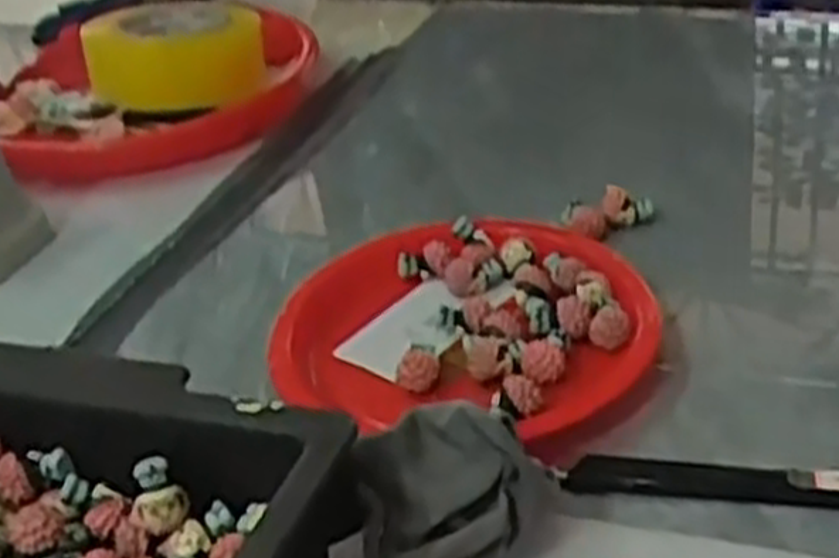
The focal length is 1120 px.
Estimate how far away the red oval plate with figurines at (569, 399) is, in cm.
54.7
